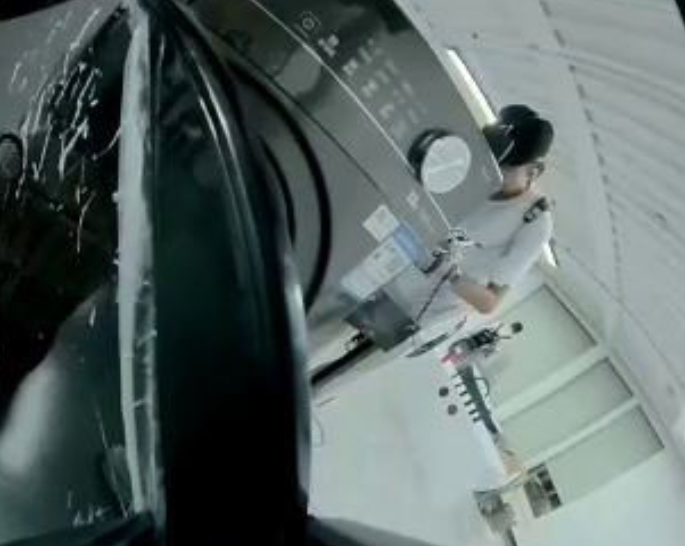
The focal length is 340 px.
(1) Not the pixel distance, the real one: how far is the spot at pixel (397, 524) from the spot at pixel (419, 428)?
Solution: They're about 1095 mm apart.
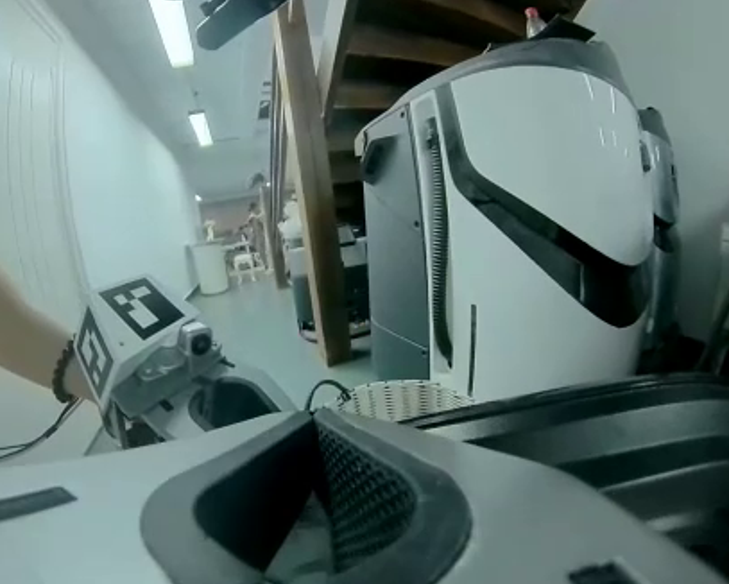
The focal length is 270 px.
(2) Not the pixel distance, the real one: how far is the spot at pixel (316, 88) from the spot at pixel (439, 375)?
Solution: They're about 1317 mm apart.
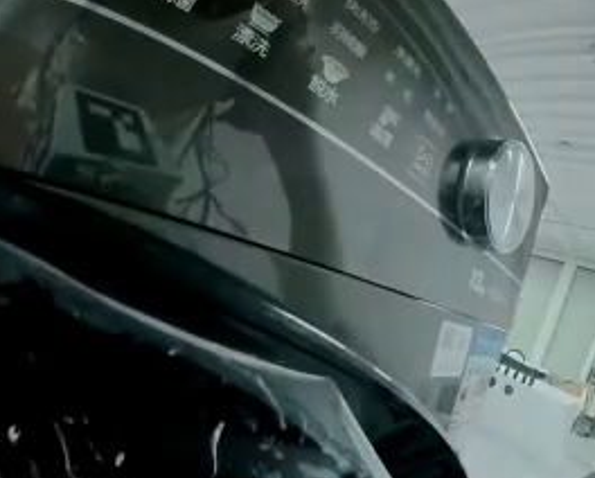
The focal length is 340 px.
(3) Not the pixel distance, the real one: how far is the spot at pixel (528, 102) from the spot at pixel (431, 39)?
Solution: They're about 3085 mm apart.
